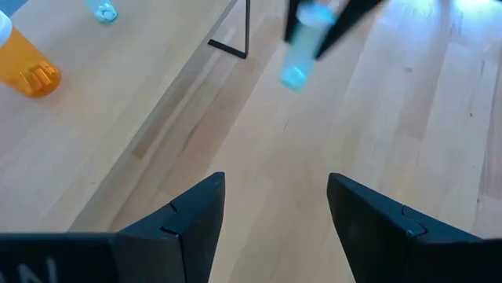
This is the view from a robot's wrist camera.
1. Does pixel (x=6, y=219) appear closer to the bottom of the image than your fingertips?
Yes.
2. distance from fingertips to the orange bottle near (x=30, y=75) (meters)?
It measures 0.256 m.
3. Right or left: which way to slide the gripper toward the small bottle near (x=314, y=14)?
It's right for the small bottle near (x=314, y=14).
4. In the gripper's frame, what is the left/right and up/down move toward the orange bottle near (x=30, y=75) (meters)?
The gripper should go 0.213 m left and 0.036 m up.
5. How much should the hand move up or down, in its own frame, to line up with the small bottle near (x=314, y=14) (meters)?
In the tool frame, the vertical correction needed to align with the small bottle near (x=314, y=14) is 0.079 m up.
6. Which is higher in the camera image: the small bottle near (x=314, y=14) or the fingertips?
In the camera image, the small bottle near (x=314, y=14) appears higher than the fingertips.
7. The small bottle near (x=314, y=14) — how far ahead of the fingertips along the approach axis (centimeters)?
9.7 cm along the approach axis.
